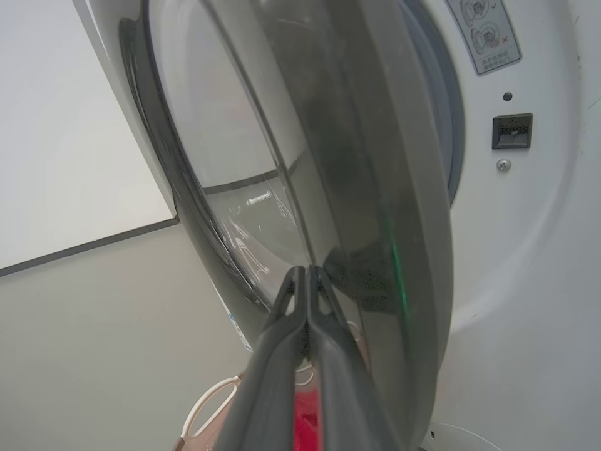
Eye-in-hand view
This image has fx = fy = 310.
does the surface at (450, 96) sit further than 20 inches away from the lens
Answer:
Nope.
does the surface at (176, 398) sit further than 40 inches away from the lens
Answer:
Nope.
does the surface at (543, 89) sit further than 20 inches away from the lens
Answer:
Nope.
